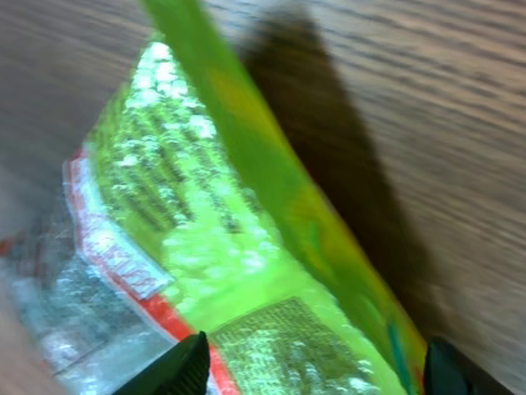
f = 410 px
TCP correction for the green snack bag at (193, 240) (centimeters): 3 to the left and 2 up
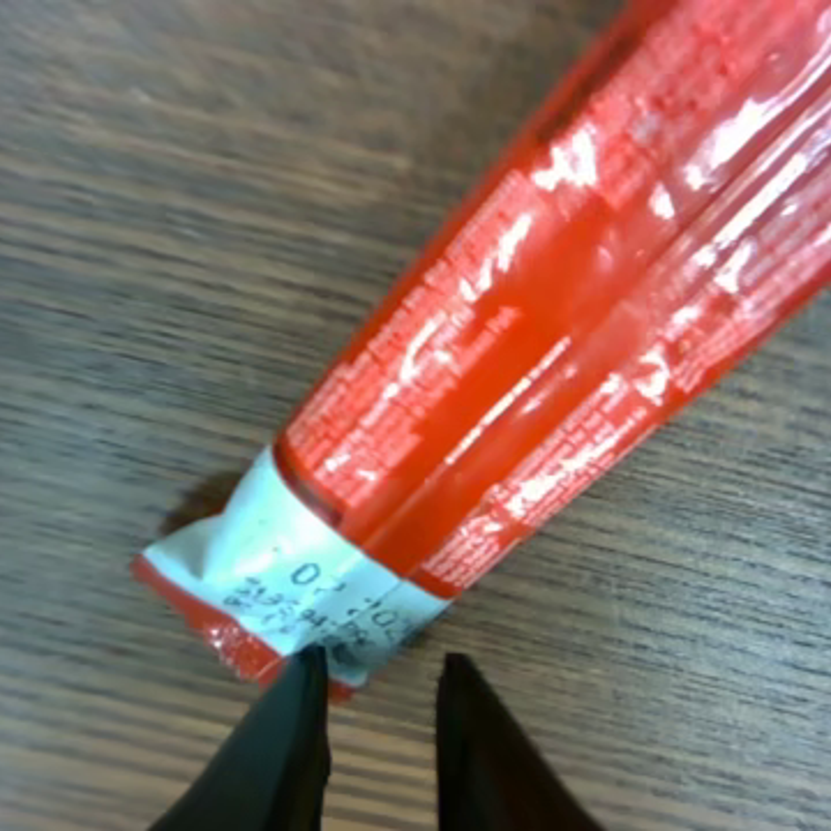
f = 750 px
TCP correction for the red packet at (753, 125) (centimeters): 3 to the right and 7 up
